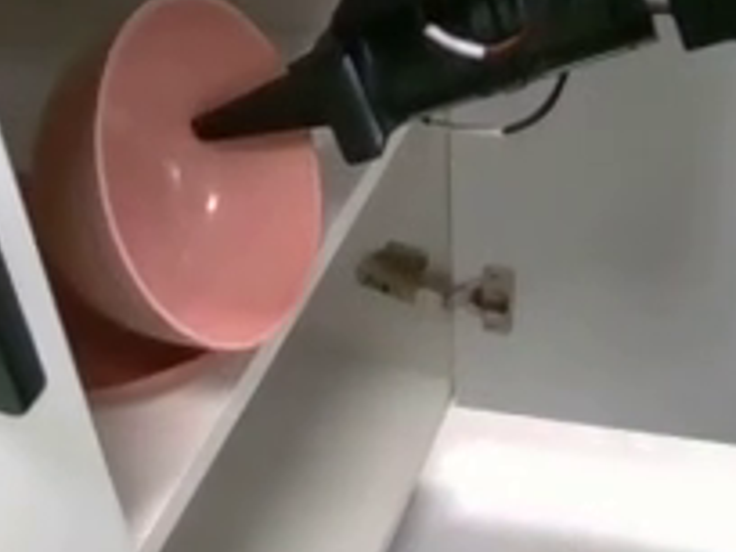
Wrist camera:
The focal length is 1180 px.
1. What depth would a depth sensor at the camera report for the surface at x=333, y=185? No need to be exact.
approx. 61 cm
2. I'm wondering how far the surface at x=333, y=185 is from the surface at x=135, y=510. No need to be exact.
approx. 21 cm
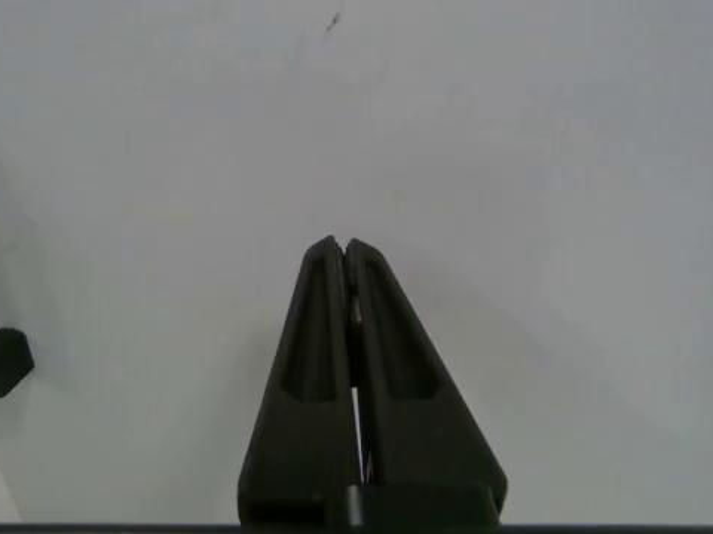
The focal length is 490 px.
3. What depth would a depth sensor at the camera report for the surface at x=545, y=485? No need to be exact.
approx. 25 cm
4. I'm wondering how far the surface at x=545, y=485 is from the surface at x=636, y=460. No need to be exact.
approx. 4 cm
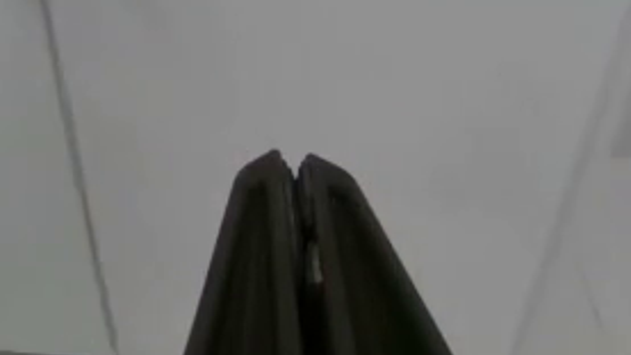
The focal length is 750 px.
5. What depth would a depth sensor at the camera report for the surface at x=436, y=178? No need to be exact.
approx. 57 cm
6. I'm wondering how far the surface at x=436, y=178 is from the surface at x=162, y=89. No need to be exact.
approx. 21 cm
